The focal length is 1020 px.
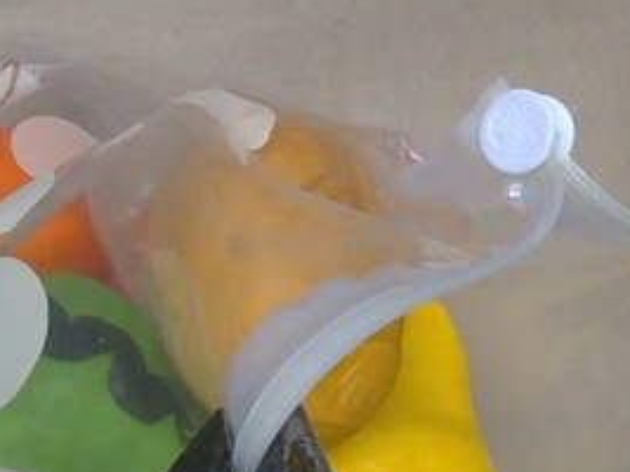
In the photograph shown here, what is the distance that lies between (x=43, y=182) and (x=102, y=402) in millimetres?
69

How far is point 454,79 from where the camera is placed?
38.2 centimetres

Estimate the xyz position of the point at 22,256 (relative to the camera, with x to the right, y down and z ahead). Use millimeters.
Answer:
(-68, 5, 235)

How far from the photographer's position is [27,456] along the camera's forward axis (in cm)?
21.3

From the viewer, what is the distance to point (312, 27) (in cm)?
37.9

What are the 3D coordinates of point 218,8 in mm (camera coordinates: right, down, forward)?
(-36, -84, 376)

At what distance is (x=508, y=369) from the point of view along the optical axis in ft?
1.192

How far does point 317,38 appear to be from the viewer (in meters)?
0.379

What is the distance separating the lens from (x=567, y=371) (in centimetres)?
36.6

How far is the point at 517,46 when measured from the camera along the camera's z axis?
1.275ft

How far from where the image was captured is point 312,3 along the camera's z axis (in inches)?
15.01

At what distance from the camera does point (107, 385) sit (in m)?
0.221

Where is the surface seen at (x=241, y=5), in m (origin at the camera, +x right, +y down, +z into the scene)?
(-0.027, -0.085, 0.377)
